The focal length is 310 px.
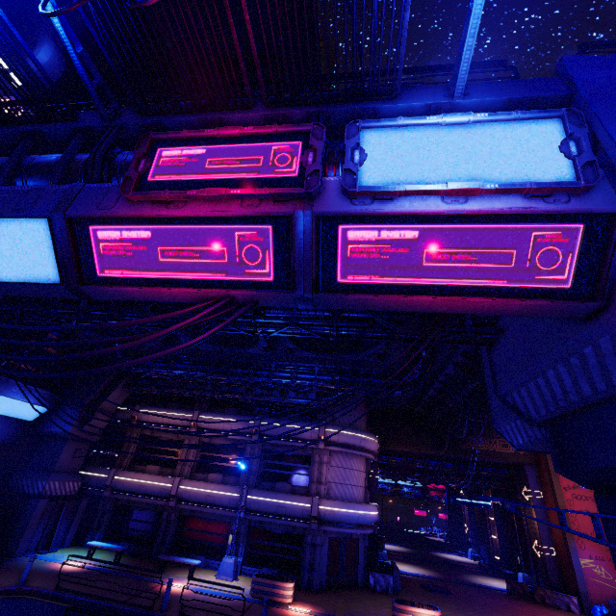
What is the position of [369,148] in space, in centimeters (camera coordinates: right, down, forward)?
(107, -278, 538)

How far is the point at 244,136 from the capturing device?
5.91 metres

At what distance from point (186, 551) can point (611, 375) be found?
25080 millimetres

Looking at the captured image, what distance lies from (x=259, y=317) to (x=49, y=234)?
17.4 ft

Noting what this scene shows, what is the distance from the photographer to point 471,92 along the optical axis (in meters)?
6.27

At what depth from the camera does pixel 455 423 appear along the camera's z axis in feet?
71.5

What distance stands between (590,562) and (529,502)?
193 inches

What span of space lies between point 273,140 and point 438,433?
2823 cm

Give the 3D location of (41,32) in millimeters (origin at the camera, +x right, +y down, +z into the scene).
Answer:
(-23411, -24257, 27094)

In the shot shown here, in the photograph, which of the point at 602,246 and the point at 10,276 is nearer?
the point at 602,246

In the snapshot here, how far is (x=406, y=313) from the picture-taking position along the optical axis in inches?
363

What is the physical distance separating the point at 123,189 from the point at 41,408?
2319cm

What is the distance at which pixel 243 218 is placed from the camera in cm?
563

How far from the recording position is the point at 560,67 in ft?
20.6

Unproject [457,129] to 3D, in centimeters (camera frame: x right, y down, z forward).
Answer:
(255, -305, 526)

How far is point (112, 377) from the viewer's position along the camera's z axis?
22672 mm

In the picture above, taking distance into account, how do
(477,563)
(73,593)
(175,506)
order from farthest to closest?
(477,563), (175,506), (73,593)

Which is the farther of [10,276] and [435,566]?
[435,566]

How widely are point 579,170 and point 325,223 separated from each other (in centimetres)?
385

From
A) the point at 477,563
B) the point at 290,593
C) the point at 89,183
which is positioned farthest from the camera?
the point at 477,563

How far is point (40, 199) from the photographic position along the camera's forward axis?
649 cm

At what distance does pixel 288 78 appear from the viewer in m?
6.41

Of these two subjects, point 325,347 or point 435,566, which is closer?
point 325,347
